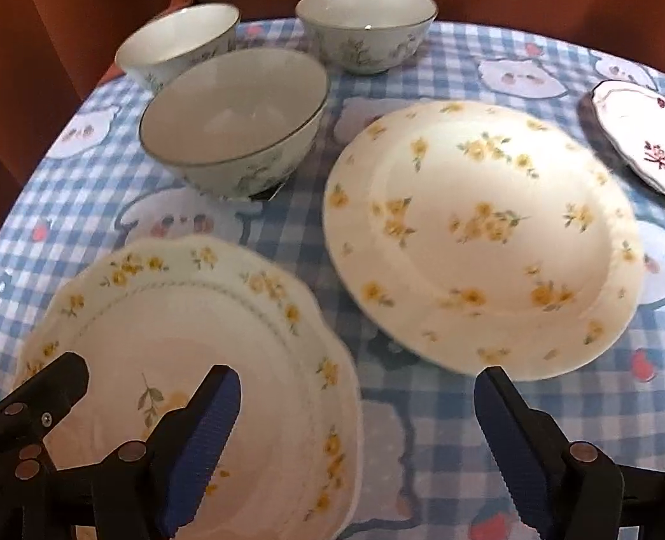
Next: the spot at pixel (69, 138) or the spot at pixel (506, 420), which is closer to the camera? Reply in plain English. The spot at pixel (69, 138) and the spot at pixel (506, 420) differ in depth, and the closer of them is the spot at pixel (506, 420).
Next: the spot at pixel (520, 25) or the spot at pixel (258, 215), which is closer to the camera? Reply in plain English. The spot at pixel (520, 25) and the spot at pixel (258, 215) differ in depth, and the closer of them is the spot at pixel (258, 215).
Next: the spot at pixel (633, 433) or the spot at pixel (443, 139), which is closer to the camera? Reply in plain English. The spot at pixel (633, 433) and the spot at pixel (443, 139) differ in depth, and the closer of them is the spot at pixel (633, 433).
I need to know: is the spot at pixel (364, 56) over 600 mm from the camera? no
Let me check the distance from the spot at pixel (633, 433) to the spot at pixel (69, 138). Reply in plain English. The vector from the spot at pixel (633, 433) to the spot at pixel (69, 138) has a length of 569 mm.
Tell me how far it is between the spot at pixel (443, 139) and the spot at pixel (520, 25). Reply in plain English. Taking depth into account, the spot at pixel (443, 139) and the spot at pixel (520, 25) are 294 mm apart.
